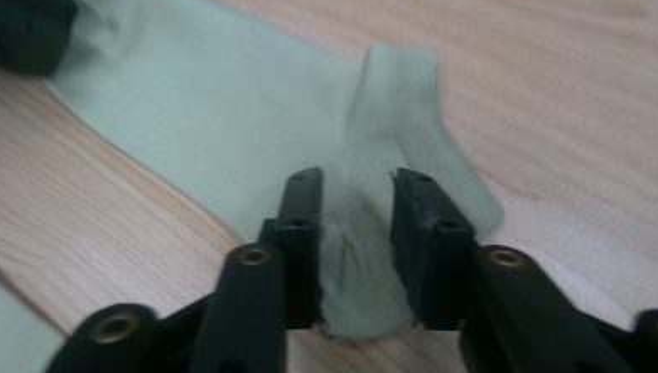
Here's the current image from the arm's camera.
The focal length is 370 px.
> Please determine how far apart pixel column 277, row 27 and pixel column 32, row 287 are.
[A] 5.1 inches
[B] 8.5 inches
[C] 3.1 inches
[D] 1.9 inches
[A]
> Is it the case that pixel column 512, row 70 lies farther from the camera than pixel column 32, row 287?
[A] No
[B] Yes
[B]
> Say the depth of the ribbed cuff seen at column 420, row 125.
[A] 4.5 inches
[B] 2.8 inches
[C] 7.2 inches
[A]
> For this image, determine the depth of pixel column 277, row 27.
[A] 6.0 inches
[B] 4.0 inches
[C] 2.7 inches
[D] 1.8 inches
[A]
> Compared with pixel column 44, row 76, is pixel column 218, row 321 farther from the camera?
[A] No
[B] Yes
[A]
> What distance separates pixel column 611, row 356 from the camera?
[A] 3.9 inches
[B] 1.9 inches
[C] 16.0 inches
[D] 7.9 inches
[B]
> Where along the depth axis is pixel column 503, row 125, counting from the camera?
[A] 5.3 inches
[B] 10.8 inches
[C] 7.5 inches
[A]
